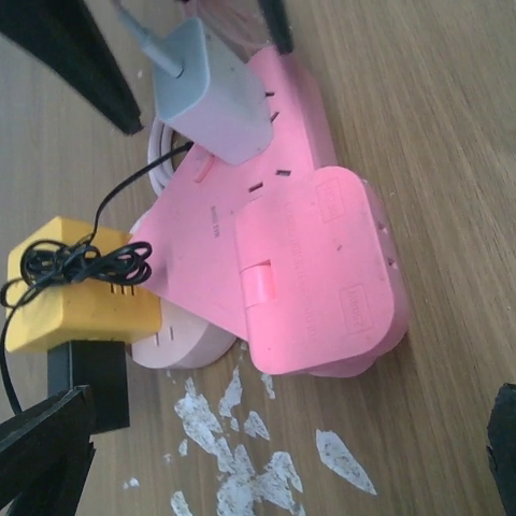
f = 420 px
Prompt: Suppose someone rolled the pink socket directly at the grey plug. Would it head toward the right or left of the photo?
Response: left

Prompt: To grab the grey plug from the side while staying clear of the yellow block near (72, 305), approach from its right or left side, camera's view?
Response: right

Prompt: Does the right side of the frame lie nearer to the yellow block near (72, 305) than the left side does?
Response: no

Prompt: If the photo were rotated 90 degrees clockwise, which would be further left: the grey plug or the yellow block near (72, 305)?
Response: the yellow block

